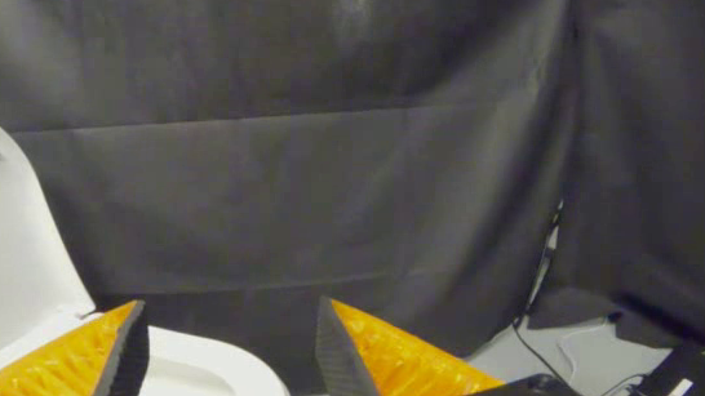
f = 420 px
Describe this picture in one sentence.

A gripper's two orange-padded fingers point toward a white object with a raised lid-like part, with dark cloth hanging behind and some cables at the lower right.

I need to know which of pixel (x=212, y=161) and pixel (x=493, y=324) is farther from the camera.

pixel (x=493, y=324)

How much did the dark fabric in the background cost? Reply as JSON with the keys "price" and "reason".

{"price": null, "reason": "The photo doesn't show what the fabric cost."}

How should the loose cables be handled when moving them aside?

Gently, without yanking or snagging them.

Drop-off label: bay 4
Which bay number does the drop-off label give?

The label gives bay 4.

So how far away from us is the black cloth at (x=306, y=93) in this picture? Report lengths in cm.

approx. 70.3 centimeters

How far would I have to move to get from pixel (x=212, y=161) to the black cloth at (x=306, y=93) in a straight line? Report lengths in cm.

approx. 21.5 centimeters

